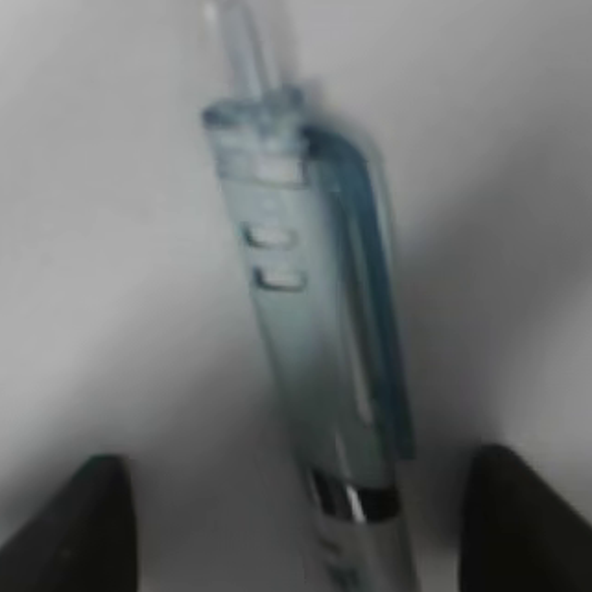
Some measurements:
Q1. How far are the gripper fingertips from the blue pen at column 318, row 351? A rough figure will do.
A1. About 3 cm

